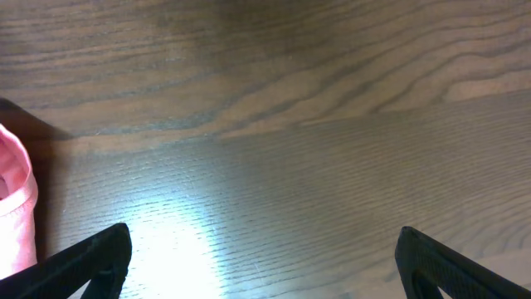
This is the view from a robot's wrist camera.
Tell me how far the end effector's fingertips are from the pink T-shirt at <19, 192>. 20.5 centimetres
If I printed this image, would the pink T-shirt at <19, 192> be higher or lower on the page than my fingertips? higher
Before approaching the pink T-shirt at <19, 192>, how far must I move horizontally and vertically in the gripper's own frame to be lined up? 17.9 centimetres to the left / 3.9 centimetres down
